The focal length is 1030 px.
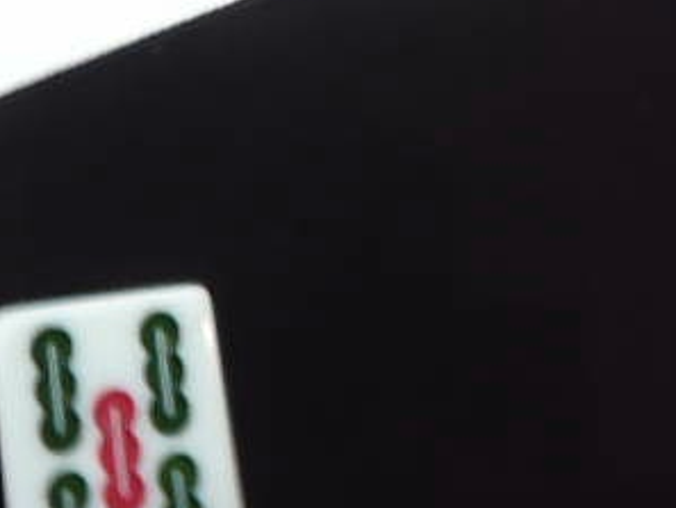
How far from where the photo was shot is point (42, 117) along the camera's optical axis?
0.171 m

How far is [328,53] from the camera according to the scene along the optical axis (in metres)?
0.184

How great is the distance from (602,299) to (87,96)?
98 millimetres

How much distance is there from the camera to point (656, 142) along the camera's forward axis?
197mm

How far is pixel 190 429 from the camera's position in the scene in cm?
15.0

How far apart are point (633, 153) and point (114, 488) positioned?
4.39 inches

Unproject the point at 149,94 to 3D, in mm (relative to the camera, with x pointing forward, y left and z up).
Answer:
(176, 33, 28)

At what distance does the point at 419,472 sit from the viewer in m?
0.180

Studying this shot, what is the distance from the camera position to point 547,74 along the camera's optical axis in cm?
19.4

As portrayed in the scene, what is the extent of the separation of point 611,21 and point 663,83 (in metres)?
0.015

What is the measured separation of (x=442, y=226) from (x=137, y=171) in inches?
2.15

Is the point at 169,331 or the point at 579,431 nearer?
the point at 169,331

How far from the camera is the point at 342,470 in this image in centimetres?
17.7

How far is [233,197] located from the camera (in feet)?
0.582

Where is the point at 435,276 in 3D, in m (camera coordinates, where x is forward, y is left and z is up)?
(0.184, -0.017, -0.004)

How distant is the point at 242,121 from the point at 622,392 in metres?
0.082

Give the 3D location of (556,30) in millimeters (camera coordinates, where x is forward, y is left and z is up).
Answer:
(195, -40, 42)

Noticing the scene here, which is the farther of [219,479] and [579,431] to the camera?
[579,431]

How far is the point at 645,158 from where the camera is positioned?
0.196 metres
